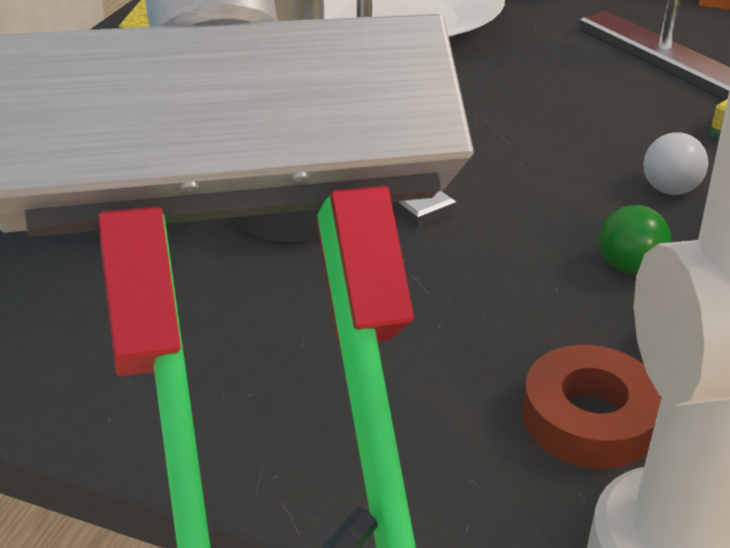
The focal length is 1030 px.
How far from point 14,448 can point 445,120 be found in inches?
11.18

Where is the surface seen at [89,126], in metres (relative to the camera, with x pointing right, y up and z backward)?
(-0.081, 0.043, -0.303)

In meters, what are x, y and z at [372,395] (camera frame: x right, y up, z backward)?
(0.002, -0.036, -0.306)

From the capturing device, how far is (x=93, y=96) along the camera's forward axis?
1.004 feet

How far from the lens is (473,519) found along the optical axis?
1.508 feet

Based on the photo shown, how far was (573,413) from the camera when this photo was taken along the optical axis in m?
0.49

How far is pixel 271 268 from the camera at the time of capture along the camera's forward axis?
60.7cm

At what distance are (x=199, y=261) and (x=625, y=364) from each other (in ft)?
0.83

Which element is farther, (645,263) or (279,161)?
(645,263)

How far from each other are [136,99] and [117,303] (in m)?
0.06

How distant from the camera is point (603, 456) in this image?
479 millimetres

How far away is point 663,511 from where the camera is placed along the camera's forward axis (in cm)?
39.1

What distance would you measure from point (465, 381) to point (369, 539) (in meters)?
0.11

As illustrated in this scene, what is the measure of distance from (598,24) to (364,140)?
1.954 ft

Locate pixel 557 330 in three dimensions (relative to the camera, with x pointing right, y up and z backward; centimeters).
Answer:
(10.5, -3.1, -56.4)

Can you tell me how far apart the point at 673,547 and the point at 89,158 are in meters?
0.26

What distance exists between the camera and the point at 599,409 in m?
0.52

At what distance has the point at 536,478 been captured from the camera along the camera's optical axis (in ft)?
1.57

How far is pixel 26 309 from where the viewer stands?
22.63 inches
